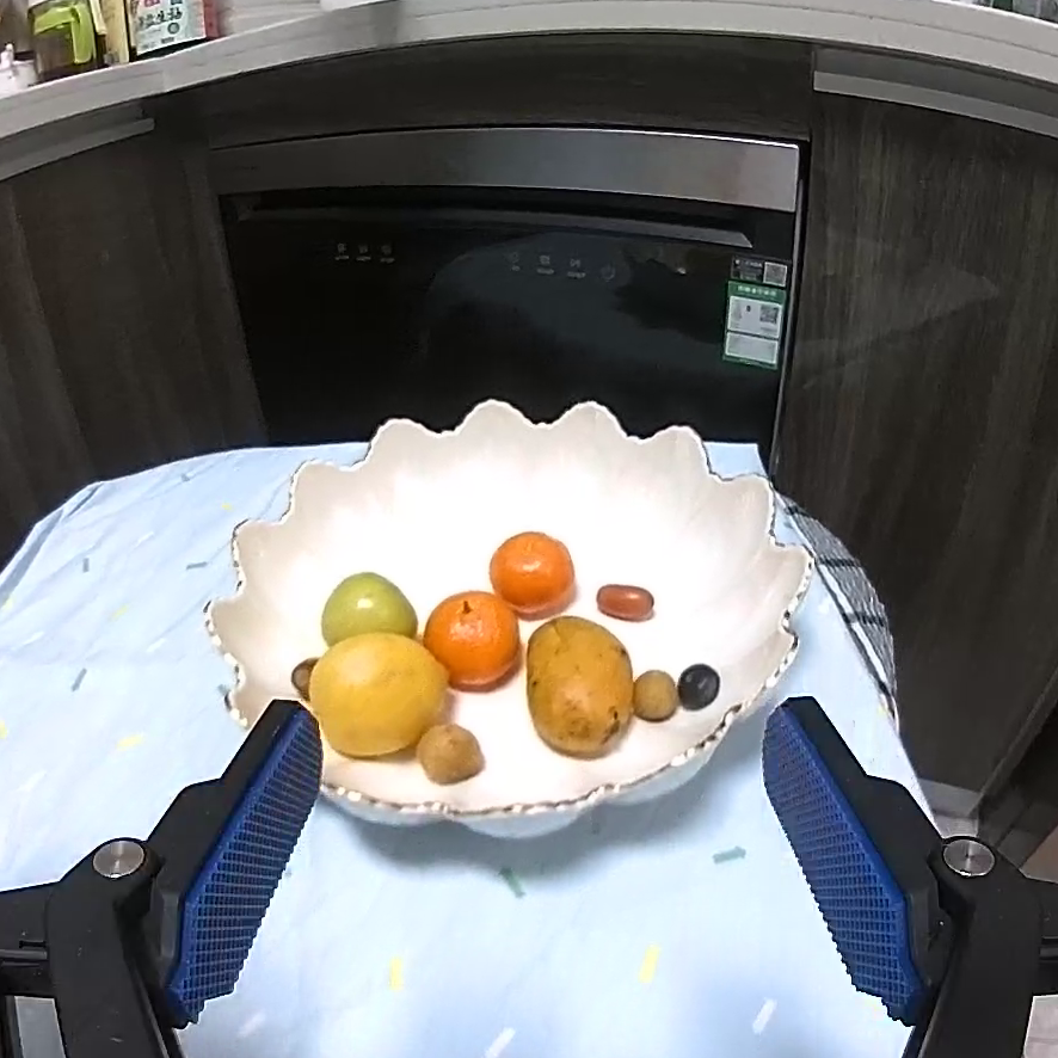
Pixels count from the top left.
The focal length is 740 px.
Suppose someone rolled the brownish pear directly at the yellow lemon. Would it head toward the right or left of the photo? left
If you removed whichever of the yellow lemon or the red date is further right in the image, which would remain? the yellow lemon
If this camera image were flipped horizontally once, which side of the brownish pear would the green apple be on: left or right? right
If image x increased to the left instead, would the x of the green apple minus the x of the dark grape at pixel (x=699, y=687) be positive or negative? positive
